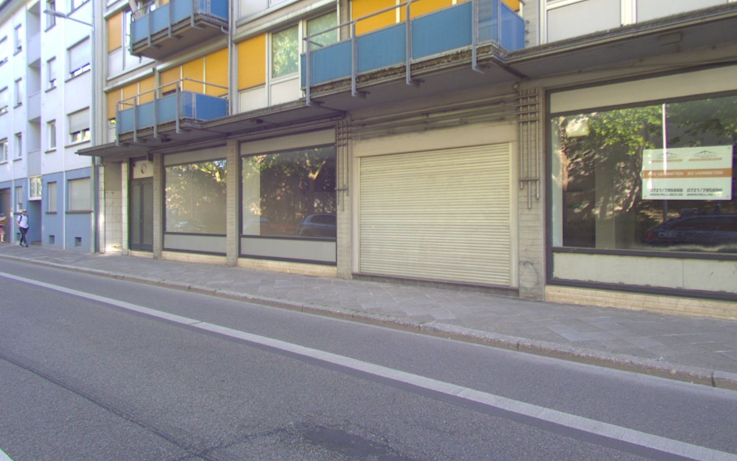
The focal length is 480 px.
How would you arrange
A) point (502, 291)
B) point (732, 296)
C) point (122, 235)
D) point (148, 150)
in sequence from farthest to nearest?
point (122, 235) → point (148, 150) → point (502, 291) → point (732, 296)

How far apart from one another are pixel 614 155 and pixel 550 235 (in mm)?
5414

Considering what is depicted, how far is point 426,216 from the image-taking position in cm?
942

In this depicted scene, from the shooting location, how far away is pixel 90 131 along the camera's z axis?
59.7ft

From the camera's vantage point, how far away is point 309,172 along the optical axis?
20.8 metres

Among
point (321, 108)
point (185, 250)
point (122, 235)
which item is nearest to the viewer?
point (321, 108)

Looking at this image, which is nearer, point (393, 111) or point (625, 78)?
point (625, 78)

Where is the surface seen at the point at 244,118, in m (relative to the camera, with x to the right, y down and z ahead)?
(-2.89, -2.53, 10.97)

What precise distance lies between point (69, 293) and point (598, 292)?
991 centimetres

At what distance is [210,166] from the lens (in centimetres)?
1518

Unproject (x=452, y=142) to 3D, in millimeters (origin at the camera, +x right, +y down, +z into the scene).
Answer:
(1545, -1592, 9039)

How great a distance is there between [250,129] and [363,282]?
518 cm

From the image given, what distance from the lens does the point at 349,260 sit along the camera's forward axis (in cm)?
1046

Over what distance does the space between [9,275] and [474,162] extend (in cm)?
1270

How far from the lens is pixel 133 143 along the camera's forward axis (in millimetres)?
13964

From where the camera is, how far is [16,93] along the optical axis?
955 inches

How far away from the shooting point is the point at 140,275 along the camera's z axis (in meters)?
12.1

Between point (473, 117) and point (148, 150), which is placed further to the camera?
point (148, 150)

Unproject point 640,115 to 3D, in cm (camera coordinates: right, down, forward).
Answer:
(435, -180, 812)

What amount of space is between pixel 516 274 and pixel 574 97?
2895 millimetres

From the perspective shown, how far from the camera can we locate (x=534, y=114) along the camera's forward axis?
8.01 metres

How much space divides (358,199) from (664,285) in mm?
5577
